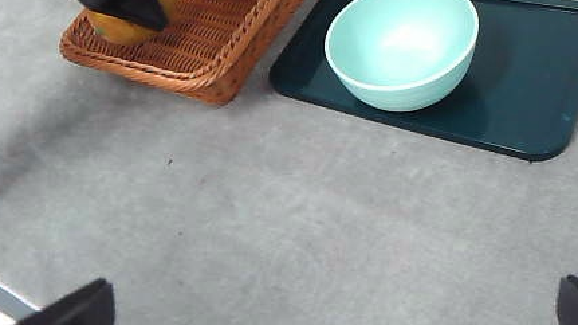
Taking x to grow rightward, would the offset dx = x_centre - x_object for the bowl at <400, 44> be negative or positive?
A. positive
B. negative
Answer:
B
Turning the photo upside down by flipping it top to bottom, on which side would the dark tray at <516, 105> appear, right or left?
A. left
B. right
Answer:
B
